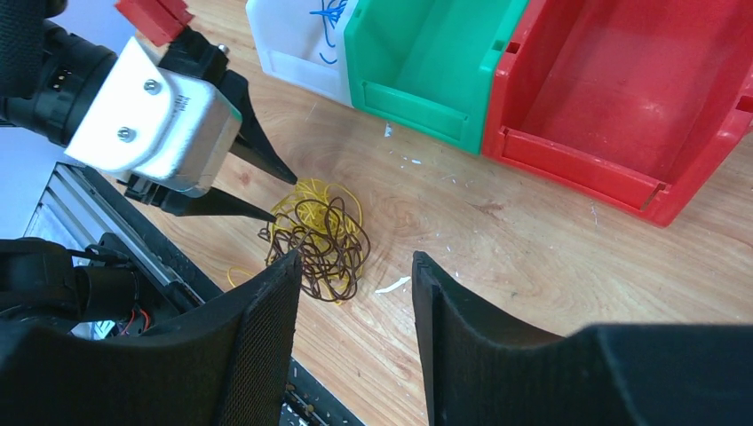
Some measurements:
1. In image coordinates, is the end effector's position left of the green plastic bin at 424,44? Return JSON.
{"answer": true}
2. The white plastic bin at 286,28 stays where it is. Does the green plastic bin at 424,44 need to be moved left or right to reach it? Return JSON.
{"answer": "left"}
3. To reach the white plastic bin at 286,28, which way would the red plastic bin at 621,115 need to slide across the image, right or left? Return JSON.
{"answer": "left"}
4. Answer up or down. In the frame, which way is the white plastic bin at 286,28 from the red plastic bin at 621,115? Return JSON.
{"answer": "up"}
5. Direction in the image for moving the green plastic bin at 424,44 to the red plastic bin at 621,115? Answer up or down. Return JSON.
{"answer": "down"}
